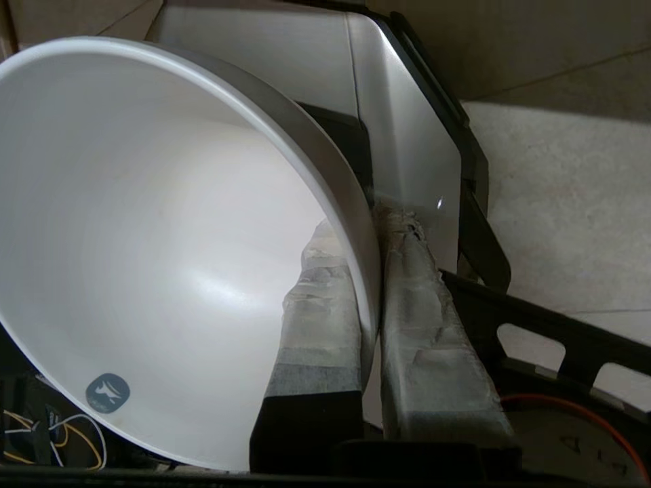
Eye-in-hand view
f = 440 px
**Question:** From where this photo was taken, how far away is the spot at pixel <527, 220>, in mm?
**Answer:** The spot at pixel <527, 220> sits about 625mm away.

**Question:** Estimate how far from the lens the spot at pixel <606, 297> is. I need it in mm.
**Answer:** It's roughly 614mm from the lens.

**Question:** What's the distance to the spot at pixel <561, 36> from the camera position, in mm?
**Answer:** Somewhere near 523mm.

